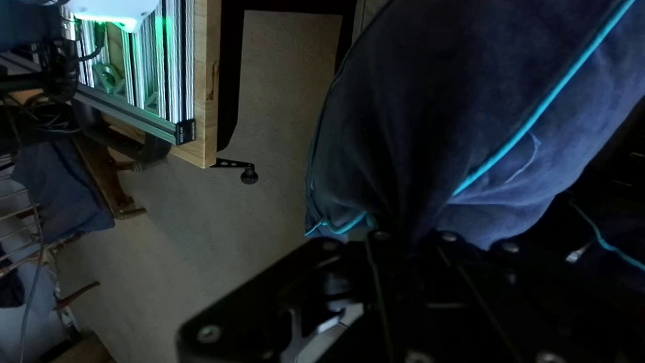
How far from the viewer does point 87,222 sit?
1769 mm

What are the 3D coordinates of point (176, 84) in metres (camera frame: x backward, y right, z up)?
(-0.566, -0.228, 0.151)

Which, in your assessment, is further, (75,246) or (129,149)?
(75,246)

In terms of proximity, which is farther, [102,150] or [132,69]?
[102,150]

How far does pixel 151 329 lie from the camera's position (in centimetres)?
283.9

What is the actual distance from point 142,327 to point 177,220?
1.370 metres

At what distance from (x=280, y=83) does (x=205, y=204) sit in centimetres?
85.1

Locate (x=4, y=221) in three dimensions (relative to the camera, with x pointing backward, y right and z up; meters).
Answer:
(-2.334, -2.025, -0.243)

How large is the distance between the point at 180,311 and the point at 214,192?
3.713 feet

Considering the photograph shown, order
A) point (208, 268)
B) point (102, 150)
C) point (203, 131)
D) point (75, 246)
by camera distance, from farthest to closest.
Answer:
point (75, 246) > point (208, 268) > point (102, 150) > point (203, 131)

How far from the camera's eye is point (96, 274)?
9.747ft

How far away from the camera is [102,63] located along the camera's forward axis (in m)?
0.635

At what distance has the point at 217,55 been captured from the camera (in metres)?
0.582

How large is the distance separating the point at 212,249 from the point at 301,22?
132.2 cm

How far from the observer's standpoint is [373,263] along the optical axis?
0.106 metres

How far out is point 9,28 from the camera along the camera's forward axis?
0.562 meters

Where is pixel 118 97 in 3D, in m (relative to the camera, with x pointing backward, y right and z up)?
(-0.640, -0.358, 0.148)

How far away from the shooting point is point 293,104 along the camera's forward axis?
1411mm

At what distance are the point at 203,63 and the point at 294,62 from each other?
31.88 inches

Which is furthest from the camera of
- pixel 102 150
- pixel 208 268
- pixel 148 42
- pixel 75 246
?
pixel 75 246

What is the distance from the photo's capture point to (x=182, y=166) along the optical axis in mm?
1907

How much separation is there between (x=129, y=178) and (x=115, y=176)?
0.302 metres

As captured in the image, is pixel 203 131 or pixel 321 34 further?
pixel 321 34
